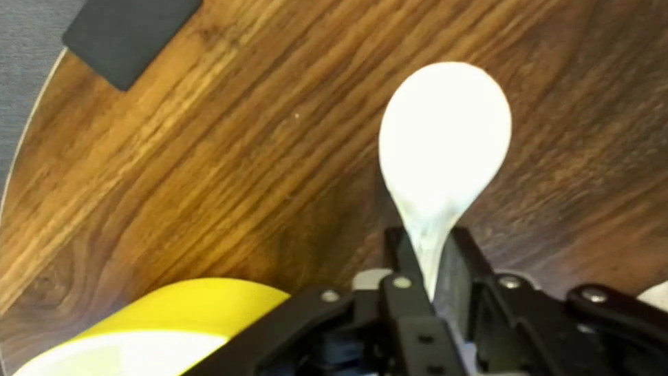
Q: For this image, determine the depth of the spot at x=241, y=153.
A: 8.1 inches, roughly.
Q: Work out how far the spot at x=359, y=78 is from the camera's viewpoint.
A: Roughly 7.3 inches.
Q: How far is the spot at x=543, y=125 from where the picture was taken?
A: It's 7.6 inches away.
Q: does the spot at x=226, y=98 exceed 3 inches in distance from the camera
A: yes
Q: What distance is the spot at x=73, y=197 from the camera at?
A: 8.7 inches from the camera.
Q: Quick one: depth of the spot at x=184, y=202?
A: It's roughly 8.6 inches from the lens.
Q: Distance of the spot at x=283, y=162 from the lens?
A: 8.1 inches or so.
